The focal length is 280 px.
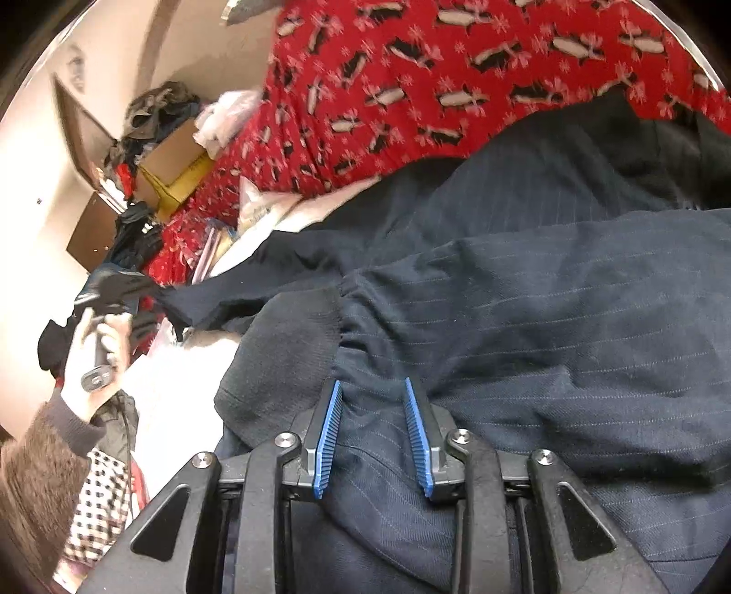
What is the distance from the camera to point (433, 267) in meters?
0.141

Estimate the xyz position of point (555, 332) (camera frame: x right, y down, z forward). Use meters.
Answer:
(0.072, 0.010, 0.090)

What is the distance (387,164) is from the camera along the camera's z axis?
14.39 inches

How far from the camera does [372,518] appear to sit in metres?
0.079

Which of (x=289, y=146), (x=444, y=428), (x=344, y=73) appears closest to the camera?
(x=444, y=428)

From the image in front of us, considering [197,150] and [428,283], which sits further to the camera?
[197,150]

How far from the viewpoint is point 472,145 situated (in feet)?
0.921

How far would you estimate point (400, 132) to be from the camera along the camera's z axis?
316mm

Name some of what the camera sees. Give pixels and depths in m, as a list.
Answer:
- cardboard box (175, 174): 0.635 m

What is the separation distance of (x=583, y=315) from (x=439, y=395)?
0.071 meters

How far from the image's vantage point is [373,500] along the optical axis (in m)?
0.085

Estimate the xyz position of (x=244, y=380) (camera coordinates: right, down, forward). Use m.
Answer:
(-0.069, 0.042, 0.145)

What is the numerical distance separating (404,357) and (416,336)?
1.3cm

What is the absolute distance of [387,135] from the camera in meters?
0.328

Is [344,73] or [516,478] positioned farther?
[344,73]

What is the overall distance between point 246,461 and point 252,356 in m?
0.086

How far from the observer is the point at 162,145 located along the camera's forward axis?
1.876ft

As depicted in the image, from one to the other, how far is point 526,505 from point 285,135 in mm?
515
